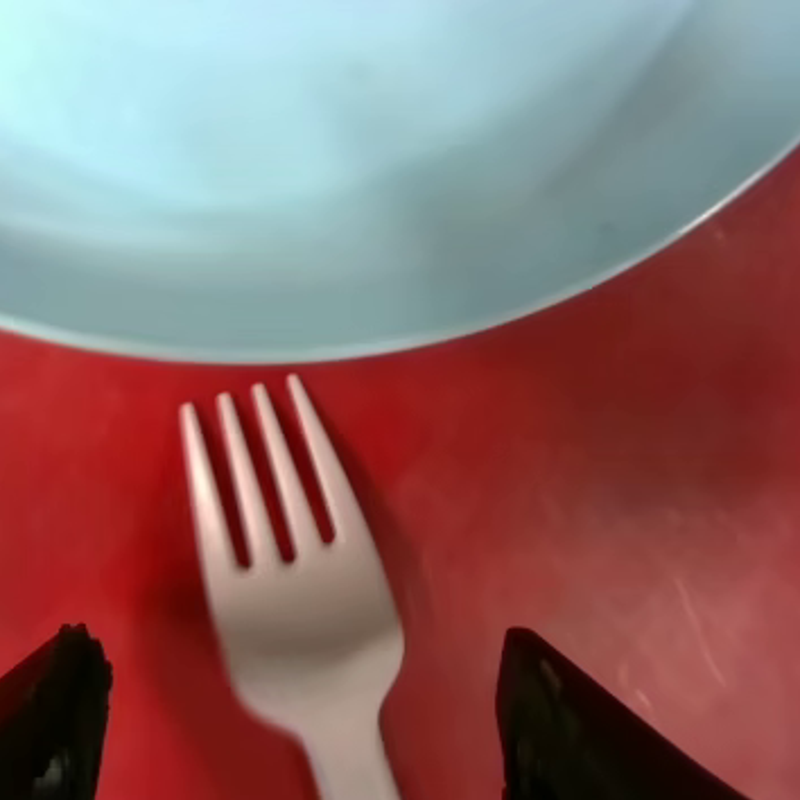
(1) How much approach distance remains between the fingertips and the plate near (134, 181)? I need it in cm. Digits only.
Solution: 2.9
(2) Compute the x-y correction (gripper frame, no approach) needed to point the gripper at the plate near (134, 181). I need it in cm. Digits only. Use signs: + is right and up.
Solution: [-2.2, 5.7]
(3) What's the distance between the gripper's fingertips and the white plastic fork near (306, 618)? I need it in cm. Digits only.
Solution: 1.5
